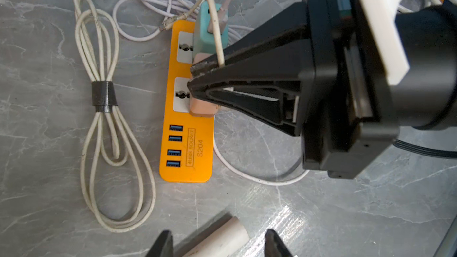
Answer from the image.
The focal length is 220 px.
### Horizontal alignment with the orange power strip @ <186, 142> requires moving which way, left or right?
Left.

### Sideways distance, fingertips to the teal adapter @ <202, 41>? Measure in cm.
1.4 cm to the left.

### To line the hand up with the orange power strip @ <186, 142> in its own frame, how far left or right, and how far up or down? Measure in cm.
3.1 cm to the left, then 2.6 cm down.

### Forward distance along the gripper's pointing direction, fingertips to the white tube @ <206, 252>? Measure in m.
0.064 m.

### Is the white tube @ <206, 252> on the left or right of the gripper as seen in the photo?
Left.

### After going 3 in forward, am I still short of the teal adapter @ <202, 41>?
Yep.

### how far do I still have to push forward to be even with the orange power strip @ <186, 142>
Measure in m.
0.113 m.

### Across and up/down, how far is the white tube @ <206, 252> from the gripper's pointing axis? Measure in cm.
1.2 cm to the left, then 10.6 cm down.

